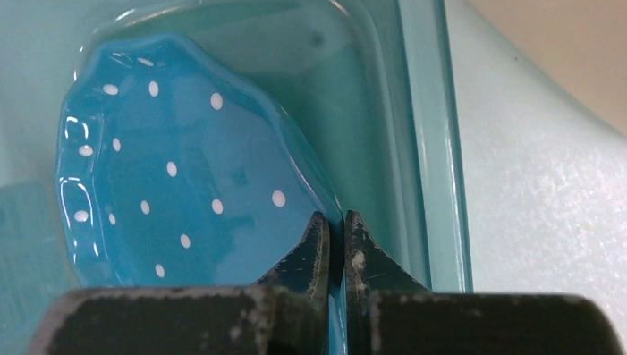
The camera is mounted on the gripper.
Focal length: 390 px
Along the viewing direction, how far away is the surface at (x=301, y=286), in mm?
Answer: Maybe 80 millimeters.
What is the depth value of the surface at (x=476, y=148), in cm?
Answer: It's about 19.3 centimeters away.
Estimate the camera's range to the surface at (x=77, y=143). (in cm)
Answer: Estimated at 23.3 centimeters.
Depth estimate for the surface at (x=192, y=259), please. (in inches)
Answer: The surface at (x=192, y=259) sits about 8.5 inches away.
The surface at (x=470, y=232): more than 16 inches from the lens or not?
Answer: No
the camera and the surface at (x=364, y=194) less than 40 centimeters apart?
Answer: Yes
